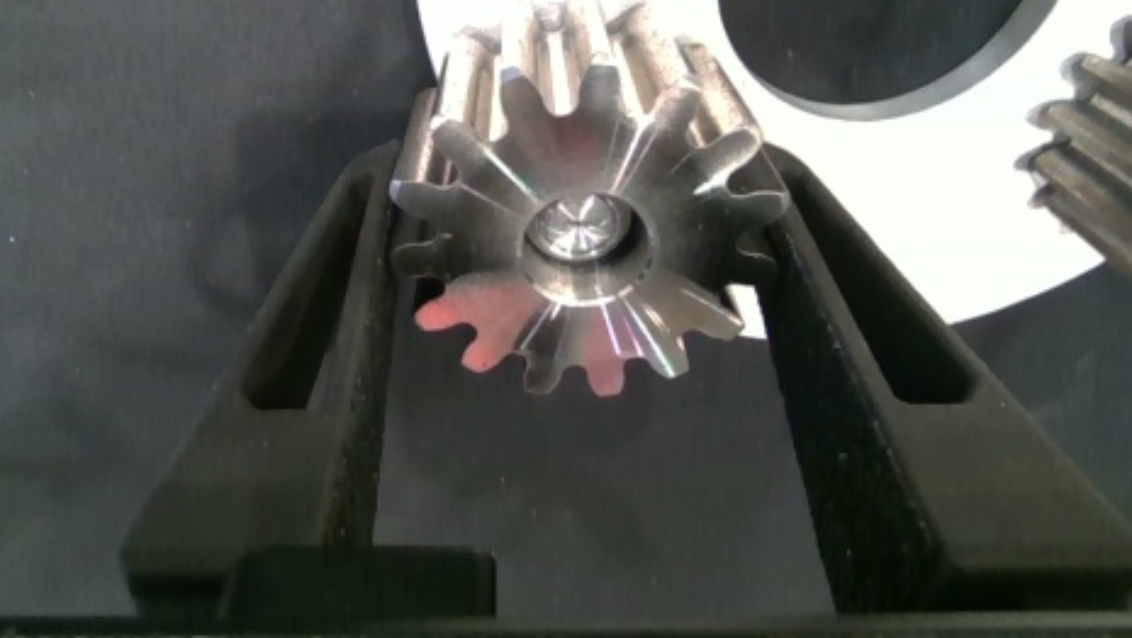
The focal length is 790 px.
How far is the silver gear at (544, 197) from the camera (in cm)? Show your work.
Physical size ≈ 4.9 cm
Opposite edges: (393, 197), (785, 197)
Size in pixels = 785 − 393 = 392 px
Depth = focal length × physical size / size in pixels = 790 × 4.9 / 392 = 9.9 cm
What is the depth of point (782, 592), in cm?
19.1
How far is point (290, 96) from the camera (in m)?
0.134
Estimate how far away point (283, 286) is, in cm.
9.1
